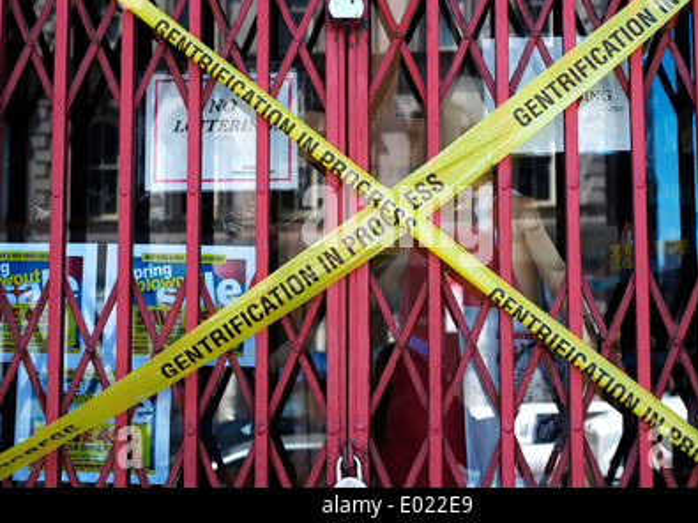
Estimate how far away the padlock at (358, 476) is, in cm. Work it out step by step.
Opposite edges: (333, 486), (367, 486)
Physical span ≈ 15.2 cm
Span in pixels = 367 - 333 = 34 px
Focal length ≈ 720 px
Distance = focal length · physical span / span in pixels = 720 · 15.2 / 34 = 321.9 cm
